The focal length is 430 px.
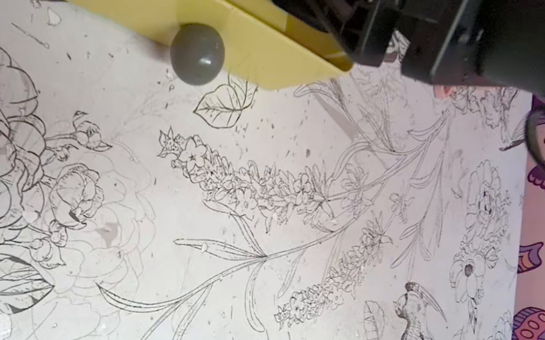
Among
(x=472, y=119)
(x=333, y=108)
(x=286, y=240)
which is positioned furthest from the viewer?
(x=472, y=119)

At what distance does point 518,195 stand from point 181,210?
22.83 inches

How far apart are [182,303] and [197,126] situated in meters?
0.104

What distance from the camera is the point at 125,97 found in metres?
0.238

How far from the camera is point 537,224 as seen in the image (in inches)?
29.11

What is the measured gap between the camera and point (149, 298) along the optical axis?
0.241m

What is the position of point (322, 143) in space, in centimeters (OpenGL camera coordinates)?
(3.5, 1.7, -36.8)

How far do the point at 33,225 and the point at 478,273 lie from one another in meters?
0.552

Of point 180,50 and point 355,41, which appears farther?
point 180,50

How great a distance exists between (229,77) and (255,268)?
0.123 metres

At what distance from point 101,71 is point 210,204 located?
10.0cm

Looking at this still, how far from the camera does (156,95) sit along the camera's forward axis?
9.99 inches

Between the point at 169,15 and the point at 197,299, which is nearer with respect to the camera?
the point at 169,15

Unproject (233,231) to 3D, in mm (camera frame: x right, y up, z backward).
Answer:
(-28, -40, -293)

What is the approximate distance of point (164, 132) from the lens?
0.256 m

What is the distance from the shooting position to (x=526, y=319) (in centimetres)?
72.6

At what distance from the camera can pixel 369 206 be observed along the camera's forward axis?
0.415 metres

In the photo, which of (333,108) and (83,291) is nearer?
(83,291)

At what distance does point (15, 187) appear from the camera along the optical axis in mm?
190

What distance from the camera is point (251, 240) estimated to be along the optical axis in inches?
12.01

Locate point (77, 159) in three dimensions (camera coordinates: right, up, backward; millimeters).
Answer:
(-102, 6, -214)

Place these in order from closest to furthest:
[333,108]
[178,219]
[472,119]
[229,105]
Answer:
1. [178,219]
2. [229,105]
3. [333,108]
4. [472,119]

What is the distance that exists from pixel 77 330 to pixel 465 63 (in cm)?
20.4
